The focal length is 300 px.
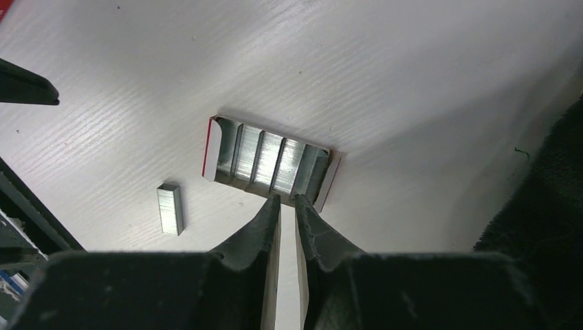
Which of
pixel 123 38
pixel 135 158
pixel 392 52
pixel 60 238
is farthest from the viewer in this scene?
pixel 60 238

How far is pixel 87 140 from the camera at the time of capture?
19.8 centimetres

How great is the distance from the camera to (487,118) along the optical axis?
145 mm

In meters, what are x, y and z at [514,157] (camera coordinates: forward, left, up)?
(0.150, -0.115, 0.005)

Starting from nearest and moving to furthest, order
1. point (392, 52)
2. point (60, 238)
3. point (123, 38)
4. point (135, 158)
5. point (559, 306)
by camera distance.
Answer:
point (559, 306) < point (392, 52) < point (123, 38) < point (135, 158) < point (60, 238)

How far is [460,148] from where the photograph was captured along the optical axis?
153 millimetres

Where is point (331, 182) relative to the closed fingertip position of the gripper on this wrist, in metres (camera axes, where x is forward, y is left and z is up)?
(0.023, -0.025, 0.007)

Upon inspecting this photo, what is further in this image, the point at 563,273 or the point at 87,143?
the point at 87,143

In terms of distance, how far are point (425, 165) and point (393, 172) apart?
1.7 centimetres

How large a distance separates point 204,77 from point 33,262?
0.795 feet

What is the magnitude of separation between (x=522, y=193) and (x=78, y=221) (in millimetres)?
288

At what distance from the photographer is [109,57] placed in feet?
0.560

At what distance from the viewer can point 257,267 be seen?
0.229 ft

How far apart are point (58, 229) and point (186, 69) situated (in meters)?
0.186

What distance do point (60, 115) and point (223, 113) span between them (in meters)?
0.116

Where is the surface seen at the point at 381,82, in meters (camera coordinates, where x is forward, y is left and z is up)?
(0.148, -0.046, 0.042)

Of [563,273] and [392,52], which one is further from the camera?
[392,52]

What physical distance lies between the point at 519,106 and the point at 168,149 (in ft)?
0.634

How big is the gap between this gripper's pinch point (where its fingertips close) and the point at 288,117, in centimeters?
4.6

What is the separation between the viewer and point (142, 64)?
0.169m

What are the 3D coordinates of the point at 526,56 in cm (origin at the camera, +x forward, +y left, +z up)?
(13.2, -10.6, 4.9)

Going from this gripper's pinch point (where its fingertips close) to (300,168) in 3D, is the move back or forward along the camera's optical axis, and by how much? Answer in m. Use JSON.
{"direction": "forward", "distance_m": 0.022}

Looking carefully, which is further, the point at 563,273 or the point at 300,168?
the point at 300,168

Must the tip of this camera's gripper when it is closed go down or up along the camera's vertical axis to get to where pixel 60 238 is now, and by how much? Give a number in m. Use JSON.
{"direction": "down", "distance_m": 0.044}

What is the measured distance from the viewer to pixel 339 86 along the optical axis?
153 millimetres

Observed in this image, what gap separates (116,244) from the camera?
0.233 meters

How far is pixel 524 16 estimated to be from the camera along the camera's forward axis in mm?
127
